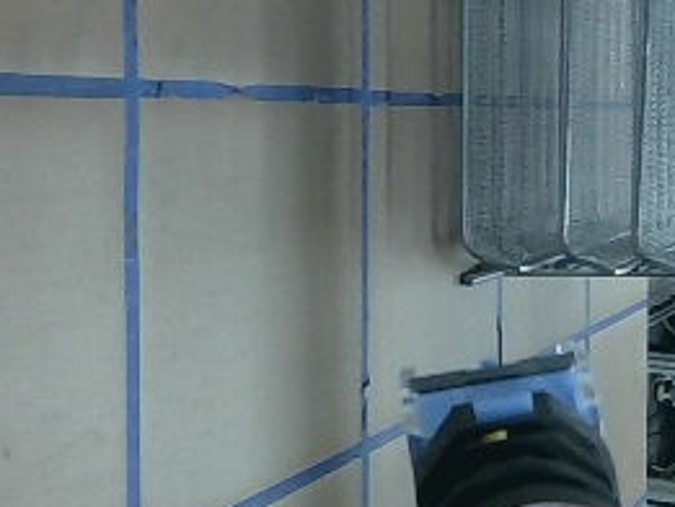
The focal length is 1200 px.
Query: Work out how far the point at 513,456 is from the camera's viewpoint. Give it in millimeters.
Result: 160 mm
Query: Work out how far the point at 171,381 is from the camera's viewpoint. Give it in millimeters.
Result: 647 mm
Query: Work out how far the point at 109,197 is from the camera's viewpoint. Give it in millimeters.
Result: 597 mm
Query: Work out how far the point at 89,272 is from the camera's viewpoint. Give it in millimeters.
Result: 587 mm
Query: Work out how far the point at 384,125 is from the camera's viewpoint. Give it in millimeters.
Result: 837 mm
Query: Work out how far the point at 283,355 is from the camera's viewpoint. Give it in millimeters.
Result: 739 mm
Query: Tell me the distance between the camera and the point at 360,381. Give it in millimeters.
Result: 826 mm
